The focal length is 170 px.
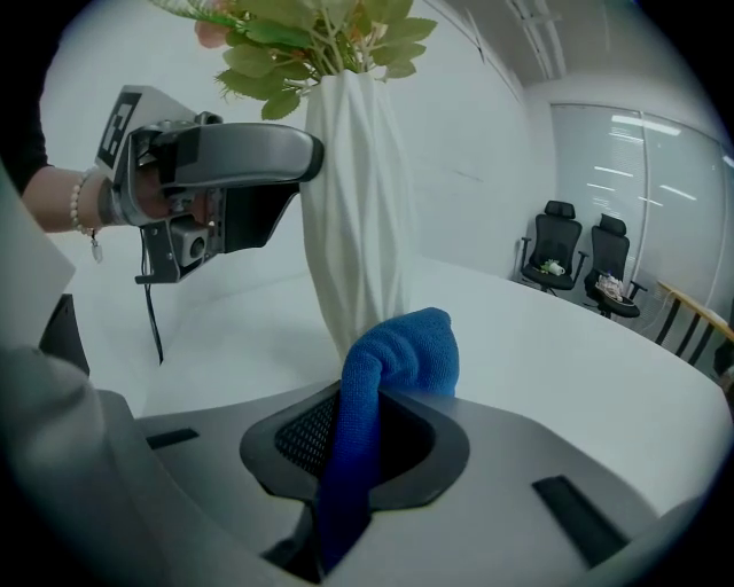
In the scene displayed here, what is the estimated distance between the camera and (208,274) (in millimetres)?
298

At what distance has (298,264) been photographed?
410 millimetres

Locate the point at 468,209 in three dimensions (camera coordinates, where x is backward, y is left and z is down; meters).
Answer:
(-0.717, -0.491, -0.406)

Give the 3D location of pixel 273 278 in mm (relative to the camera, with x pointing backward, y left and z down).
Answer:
(-381, 222, -36)

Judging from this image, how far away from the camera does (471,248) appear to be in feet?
2.774

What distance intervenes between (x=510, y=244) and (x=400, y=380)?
174.1cm

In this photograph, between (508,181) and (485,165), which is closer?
(485,165)

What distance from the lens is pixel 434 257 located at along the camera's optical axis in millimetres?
695

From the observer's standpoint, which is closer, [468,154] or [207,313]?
[207,313]

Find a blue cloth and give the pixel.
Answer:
(395, 368)

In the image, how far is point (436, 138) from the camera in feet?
1.578

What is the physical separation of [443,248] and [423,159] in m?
0.366

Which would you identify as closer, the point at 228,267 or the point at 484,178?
the point at 228,267

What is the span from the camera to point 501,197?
2.884 ft

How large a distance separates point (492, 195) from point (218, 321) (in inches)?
51.69

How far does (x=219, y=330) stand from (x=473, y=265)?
1.136m

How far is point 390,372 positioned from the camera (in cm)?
8.2

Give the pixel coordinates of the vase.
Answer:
(356, 218)

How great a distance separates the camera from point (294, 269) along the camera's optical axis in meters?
0.406
